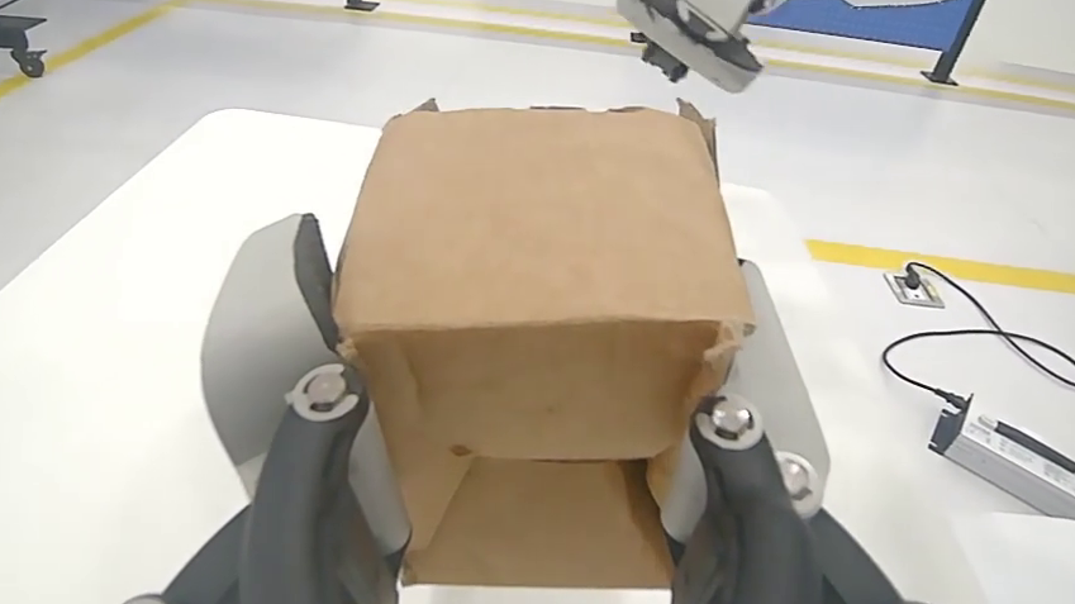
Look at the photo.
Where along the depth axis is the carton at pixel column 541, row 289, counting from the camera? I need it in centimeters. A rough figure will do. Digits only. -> 10
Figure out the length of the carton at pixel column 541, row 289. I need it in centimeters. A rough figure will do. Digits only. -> 10
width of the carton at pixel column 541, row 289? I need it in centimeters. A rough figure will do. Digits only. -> 6
